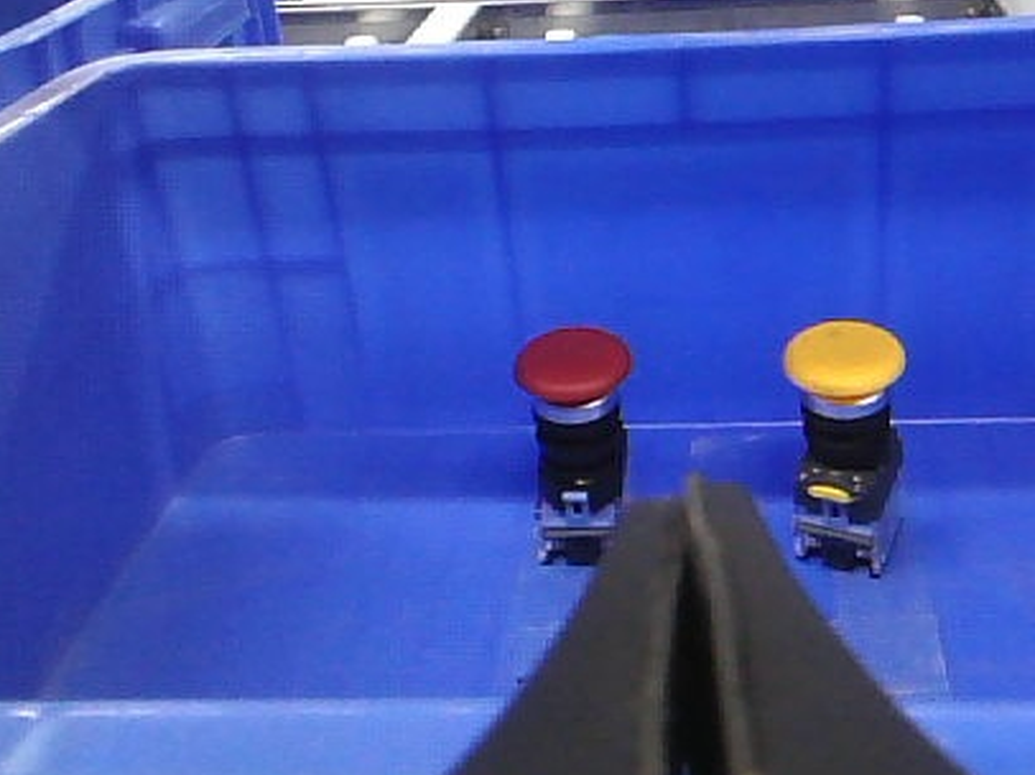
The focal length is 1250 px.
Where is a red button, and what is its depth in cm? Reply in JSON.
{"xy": [572, 368], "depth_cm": 40.7}
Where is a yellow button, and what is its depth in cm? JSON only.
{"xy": [845, 355], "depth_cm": 39.8}
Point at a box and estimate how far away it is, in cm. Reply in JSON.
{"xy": [697, 42], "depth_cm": 43.8}
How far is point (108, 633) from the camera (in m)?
0.413
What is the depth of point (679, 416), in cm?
49.9
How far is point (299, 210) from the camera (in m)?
0.470
